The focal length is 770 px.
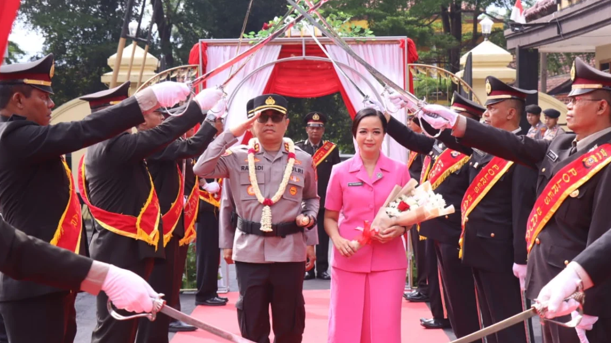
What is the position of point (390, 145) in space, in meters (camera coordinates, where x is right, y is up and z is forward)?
(0.96, 0.30, 8.75)

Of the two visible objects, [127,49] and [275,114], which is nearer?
[275,114]

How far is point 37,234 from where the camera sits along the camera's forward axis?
3.33 m

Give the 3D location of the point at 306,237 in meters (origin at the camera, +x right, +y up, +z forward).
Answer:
(0.01, -0.41, 4.85)

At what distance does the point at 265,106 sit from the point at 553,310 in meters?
2.50

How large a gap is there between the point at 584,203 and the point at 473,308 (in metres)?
1.98

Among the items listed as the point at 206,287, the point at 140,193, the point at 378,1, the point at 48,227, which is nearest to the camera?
the point at 48,227

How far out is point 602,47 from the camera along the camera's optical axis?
40.9ft

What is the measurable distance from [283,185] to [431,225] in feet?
4.81

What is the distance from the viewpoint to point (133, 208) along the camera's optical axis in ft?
13.9

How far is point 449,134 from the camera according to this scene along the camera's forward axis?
4.48m

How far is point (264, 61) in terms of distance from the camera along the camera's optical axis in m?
8.92

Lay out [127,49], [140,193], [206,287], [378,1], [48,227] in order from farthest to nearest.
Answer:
[378,1] → [127,49] → [206,287] → [140,193] → [48,227]

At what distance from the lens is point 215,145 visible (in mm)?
4571

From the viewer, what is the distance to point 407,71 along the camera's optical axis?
28.1 ft

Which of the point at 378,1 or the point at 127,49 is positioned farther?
the point at 378,1

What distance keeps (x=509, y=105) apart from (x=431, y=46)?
15.6m

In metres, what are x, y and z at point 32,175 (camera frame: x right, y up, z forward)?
(-1.17, -0.02, 3.31)

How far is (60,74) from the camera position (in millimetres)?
22256

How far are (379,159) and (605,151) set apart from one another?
153 centimetres

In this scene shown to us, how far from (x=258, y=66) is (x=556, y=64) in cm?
1672

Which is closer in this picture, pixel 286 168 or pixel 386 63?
pixel 286 168

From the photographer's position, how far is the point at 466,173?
5.51 metres
